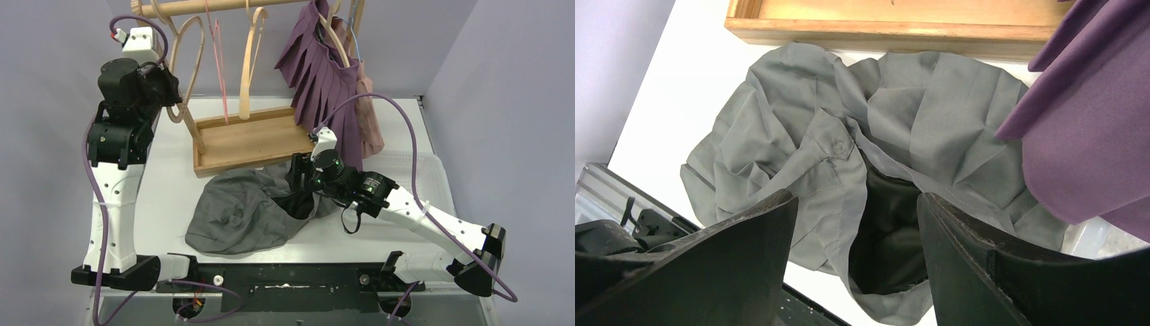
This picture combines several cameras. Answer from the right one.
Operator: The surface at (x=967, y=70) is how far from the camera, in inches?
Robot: 12.5
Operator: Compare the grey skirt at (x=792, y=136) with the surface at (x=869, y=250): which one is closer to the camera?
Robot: surface at (x=869, y=250)
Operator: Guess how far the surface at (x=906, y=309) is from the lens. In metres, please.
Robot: 0.229
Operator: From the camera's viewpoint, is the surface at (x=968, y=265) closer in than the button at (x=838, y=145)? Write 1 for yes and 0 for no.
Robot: 1
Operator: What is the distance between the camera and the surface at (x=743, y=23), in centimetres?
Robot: 42.7
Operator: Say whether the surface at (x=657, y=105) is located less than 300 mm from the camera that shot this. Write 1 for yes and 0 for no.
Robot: 0
